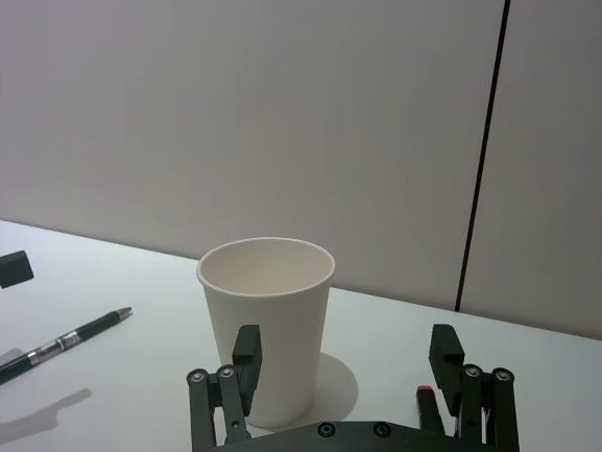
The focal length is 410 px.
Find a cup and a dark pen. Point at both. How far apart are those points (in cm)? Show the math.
Cup: pixel (268, 282), depth ≈ 31.2 cm
Dark pen: pixel (16, 367), depth ≈ 32.5 cm
Offset in the image plane ≈ 21.6 cm
Depth offset = 32.5 - 31.2 = 1.3 cm
Straight-line distance = sqrt(offset in the image plane^2 + depth offset^2) = sqrt(21.6^2 + 1.3^2) = 21.6 cm
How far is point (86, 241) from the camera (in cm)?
58.1
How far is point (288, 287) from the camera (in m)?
0.311
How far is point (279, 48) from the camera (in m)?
0.395
